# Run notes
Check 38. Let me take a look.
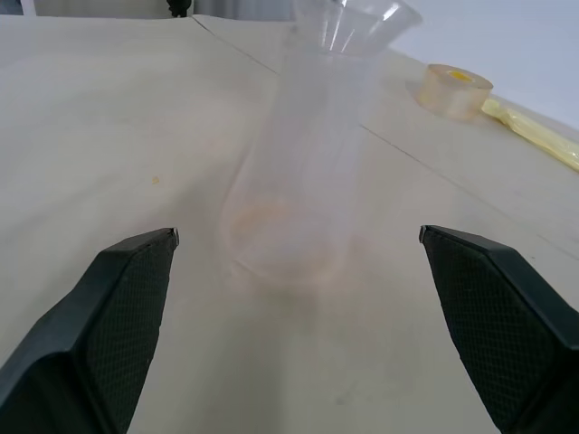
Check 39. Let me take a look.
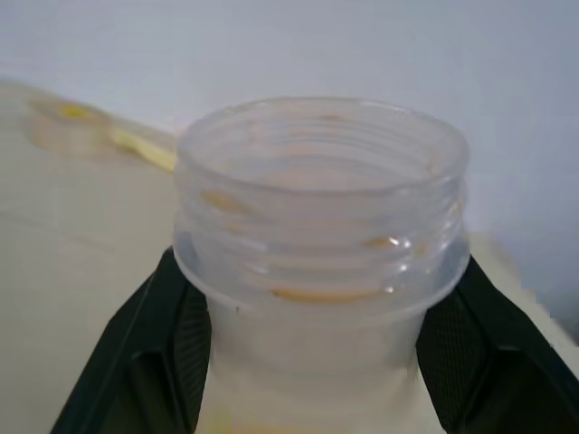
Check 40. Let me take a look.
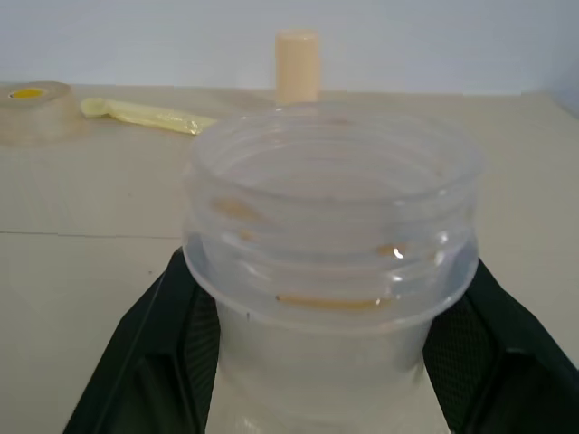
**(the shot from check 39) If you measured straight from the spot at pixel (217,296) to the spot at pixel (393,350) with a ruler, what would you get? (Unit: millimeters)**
About 37 mm apart.

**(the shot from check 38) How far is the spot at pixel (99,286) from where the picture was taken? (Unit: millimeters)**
The depth is 64 mm.

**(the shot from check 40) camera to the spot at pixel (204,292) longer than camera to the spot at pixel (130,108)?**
No.

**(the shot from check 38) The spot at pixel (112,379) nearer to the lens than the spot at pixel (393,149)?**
Yes.

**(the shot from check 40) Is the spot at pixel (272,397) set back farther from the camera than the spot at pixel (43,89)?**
No.

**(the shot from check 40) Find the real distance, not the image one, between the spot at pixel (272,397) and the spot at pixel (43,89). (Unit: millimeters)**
Approximately 457 mm.

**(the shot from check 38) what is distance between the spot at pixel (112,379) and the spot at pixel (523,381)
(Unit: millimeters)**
It's about 72 mm.

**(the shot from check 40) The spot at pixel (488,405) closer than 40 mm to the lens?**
No.

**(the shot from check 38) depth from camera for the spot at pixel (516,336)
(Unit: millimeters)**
Depth: 64 mm.

